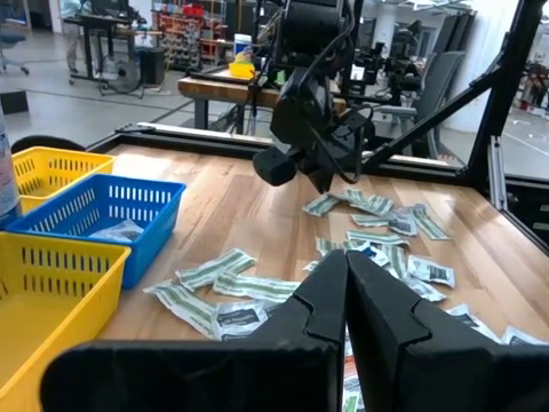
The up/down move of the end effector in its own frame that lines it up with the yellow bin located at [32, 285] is 11.6 centimetres down.
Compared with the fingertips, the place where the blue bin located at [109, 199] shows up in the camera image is higher.
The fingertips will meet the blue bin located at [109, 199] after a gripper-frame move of 25.9 centimetres to the left, 8.7 centimetres down and 33.1 centimetres forward.
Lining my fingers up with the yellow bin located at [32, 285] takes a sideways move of 25.4 centimetres to the left.
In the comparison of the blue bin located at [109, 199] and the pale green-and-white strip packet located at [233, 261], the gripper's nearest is the pale green-and-white strip packet.
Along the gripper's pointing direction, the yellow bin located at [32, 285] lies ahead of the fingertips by 18.1 centimetres.
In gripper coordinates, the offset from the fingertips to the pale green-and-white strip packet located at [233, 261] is 9.8 centimetres to the left, 14.1 centimetres down and 27.4 centimetres forward.
